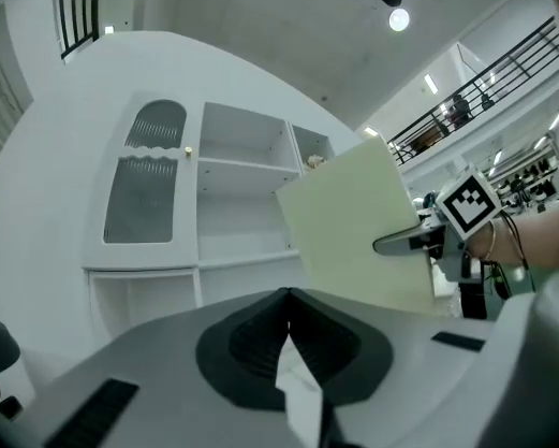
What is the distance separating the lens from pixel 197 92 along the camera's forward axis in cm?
75.1

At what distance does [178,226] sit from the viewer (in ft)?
1.194

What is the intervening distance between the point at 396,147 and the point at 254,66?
179.00 inches

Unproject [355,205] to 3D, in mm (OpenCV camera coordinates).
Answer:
(129, -29, 256)

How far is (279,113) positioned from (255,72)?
0.642m

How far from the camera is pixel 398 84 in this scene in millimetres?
3183

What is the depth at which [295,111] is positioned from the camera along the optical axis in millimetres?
1187

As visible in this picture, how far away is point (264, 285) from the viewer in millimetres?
676

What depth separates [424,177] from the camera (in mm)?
2984

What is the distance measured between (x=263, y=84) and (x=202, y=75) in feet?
1.794

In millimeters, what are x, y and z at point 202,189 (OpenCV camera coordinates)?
(-309, -133, 602)

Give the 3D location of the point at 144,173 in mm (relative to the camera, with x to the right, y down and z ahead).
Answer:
(-366, -127, 351)

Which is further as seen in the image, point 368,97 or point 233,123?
point 368,97

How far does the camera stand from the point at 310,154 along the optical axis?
87.4cm

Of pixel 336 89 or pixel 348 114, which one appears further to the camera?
pixel 348 114

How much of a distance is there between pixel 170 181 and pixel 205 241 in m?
0.281

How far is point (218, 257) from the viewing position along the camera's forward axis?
60.5cm

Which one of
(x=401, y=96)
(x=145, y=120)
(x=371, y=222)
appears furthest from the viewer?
(x=401, y=96)

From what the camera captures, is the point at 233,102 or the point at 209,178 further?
the point at 233,102

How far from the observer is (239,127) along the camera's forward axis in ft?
2.215

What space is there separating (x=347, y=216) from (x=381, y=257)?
91mm

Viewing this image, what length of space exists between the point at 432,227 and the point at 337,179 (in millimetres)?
166

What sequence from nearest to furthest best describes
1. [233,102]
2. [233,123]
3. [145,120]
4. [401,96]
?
[145,120], [233,123], [233,102], [401,96]
